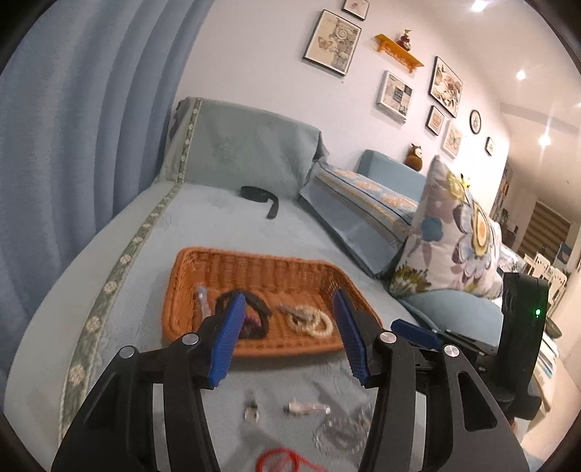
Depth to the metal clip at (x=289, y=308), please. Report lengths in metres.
0.325 m
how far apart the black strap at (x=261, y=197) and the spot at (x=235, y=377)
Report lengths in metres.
0.865 m
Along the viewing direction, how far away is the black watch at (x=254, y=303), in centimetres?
24.4 cm
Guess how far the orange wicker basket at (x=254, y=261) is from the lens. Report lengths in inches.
14.6 in
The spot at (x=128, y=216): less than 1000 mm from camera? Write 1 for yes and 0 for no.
1
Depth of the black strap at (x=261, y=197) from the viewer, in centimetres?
100.8 cm
